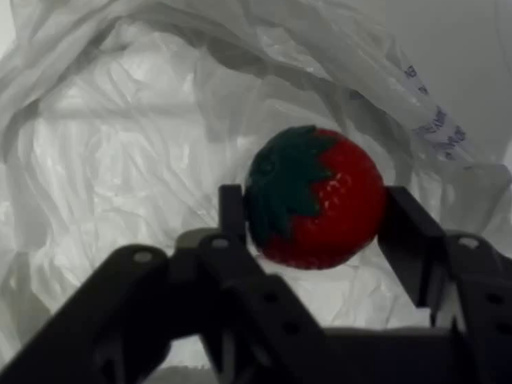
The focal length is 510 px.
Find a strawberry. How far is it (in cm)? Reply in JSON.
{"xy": [317, 197], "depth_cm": 14.9}
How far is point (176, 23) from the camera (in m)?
0.26
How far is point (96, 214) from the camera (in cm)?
27.4
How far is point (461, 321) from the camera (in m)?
0.09
